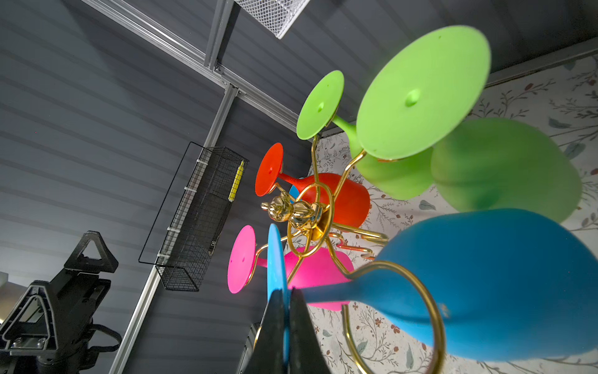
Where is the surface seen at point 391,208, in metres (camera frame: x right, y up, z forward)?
(0.228, -0.053, 0.459)

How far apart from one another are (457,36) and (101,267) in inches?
19.61

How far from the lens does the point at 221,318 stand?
734 millimetres

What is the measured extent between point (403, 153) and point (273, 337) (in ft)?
0.34

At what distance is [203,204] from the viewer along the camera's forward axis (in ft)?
2.25

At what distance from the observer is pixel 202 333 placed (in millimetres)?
705

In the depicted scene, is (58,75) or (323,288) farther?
(58,75)

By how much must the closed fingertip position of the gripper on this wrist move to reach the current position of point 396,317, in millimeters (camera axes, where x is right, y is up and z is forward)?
(56, -14, 11)

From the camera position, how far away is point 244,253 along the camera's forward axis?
0.26 meters

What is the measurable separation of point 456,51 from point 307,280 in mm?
261

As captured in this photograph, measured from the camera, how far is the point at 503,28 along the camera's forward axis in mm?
331

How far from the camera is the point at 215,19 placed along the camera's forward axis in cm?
49.6

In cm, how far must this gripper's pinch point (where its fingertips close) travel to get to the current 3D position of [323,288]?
2.6

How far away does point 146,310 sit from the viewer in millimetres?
617

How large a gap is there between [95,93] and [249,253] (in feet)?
2.15

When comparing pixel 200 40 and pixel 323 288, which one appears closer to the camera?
pixel 323 288

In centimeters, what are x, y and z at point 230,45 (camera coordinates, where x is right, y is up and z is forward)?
(-16.0, 36.1, 58.7)

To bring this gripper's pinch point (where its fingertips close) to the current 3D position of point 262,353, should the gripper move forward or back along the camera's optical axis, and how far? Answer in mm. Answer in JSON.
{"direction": "back", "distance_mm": 36}

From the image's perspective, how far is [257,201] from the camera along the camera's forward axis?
0.79 meters

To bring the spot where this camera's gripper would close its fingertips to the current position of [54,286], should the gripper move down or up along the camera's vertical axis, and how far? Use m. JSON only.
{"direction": "down", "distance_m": 0.090}

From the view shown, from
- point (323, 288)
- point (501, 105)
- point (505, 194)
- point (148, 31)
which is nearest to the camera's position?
point (323, 288)

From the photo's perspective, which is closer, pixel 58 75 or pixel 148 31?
pixel 58 75

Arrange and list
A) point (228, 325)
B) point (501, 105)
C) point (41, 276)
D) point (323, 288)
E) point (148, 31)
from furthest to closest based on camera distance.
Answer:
point (228, 325), point (148, 31), point (41, 276), point (501, 105), point (323, 288)

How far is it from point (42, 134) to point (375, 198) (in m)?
0.84

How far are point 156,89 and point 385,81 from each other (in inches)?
27.99

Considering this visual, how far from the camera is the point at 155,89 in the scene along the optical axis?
2.098ft

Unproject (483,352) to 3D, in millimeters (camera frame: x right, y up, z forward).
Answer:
(90, -73, 96)
